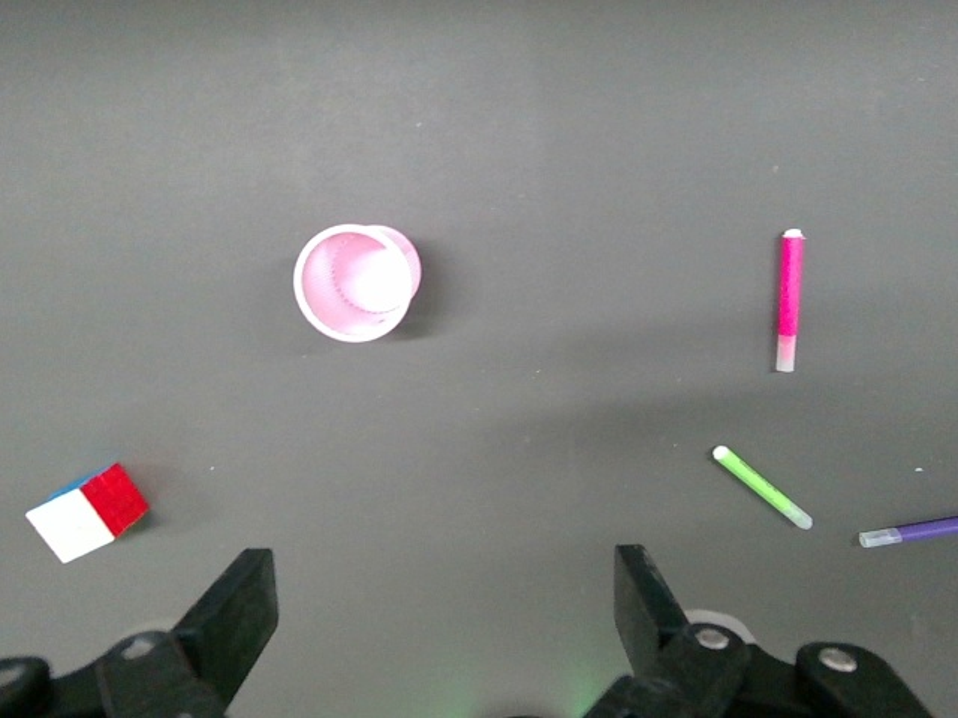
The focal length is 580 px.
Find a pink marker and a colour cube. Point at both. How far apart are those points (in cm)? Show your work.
Pink marker: pixel (794, 240), depth ≈ 52.1 cm
Colour cube: pixel (81, 516), depth ≈ 54.1 cm
Difference in the image plane ≈ 70.7 cm
Depth difference = 54.1 − 52.1 = 2.0 cm
Distance = √(difference in the image plane² + depth difference²) = √(70.7² + 2.0²) = 70.7 cm
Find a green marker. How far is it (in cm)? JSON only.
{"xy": [743, 471], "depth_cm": 57.9}
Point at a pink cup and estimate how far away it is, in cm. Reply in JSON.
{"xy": [357, 272], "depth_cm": 53.6}
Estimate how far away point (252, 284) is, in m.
0.543
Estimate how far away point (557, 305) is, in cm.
54.7
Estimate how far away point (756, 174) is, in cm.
51.6
